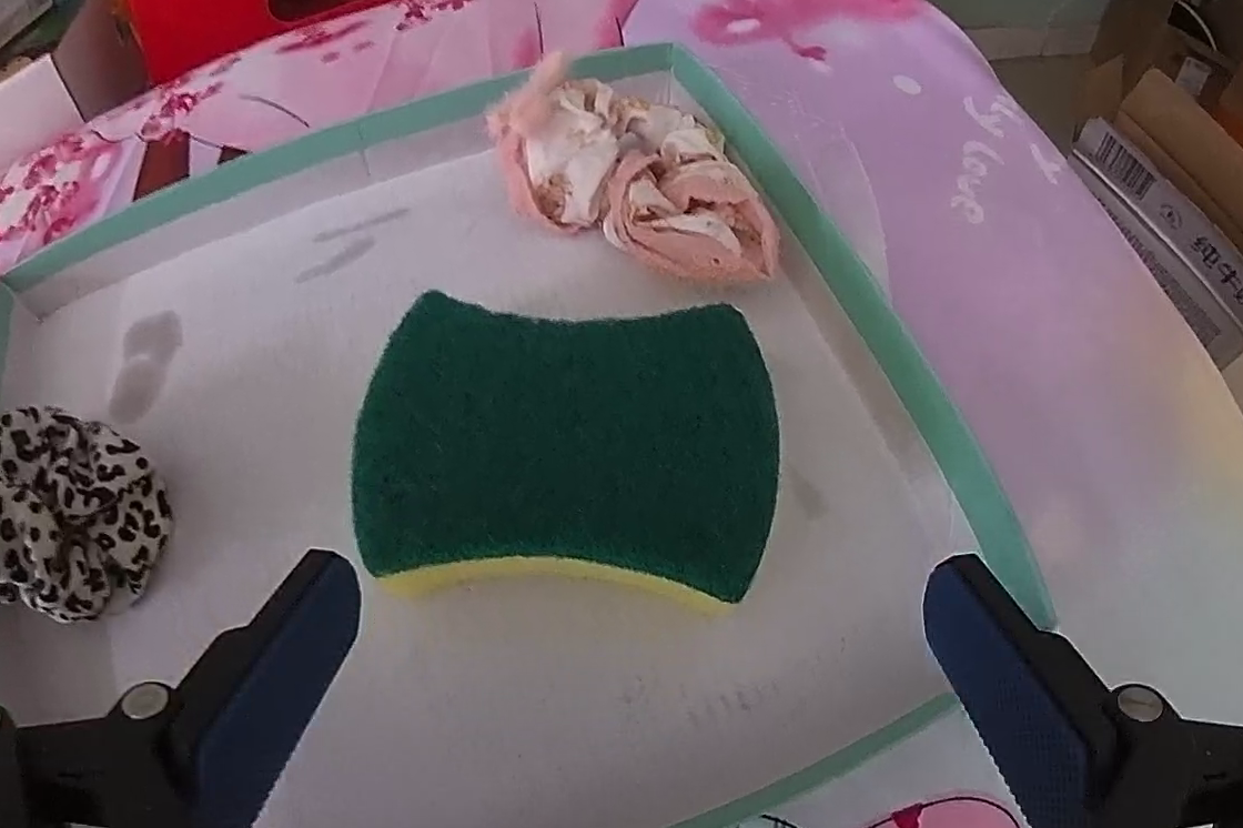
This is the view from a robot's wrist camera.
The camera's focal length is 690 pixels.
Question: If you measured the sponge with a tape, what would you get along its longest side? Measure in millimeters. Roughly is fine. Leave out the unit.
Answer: 99

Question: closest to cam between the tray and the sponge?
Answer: sponge

